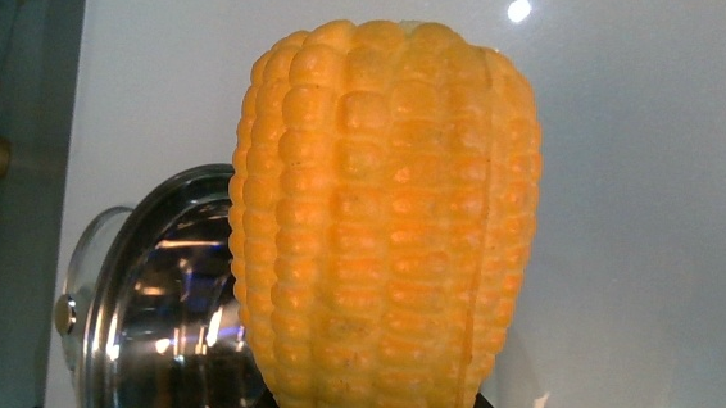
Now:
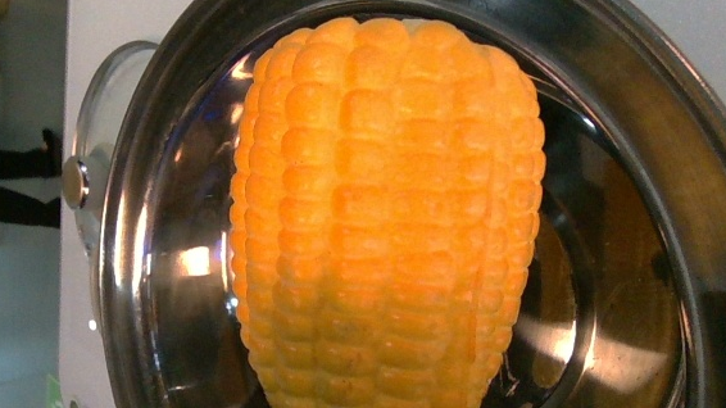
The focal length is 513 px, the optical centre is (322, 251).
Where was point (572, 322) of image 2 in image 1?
hidden
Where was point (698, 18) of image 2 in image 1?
hidden
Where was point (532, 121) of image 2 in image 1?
on the gripper
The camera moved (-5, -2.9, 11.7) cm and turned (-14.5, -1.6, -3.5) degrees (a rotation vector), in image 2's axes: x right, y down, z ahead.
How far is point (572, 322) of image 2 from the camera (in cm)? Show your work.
Match in image 1: hidden, so can't triangulate
Depth by eye ≈ 21.6 cm
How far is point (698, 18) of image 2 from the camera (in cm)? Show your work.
Match in image 1: hidden, so can't triangulate
Depth by eye ≈ 19.3 cm
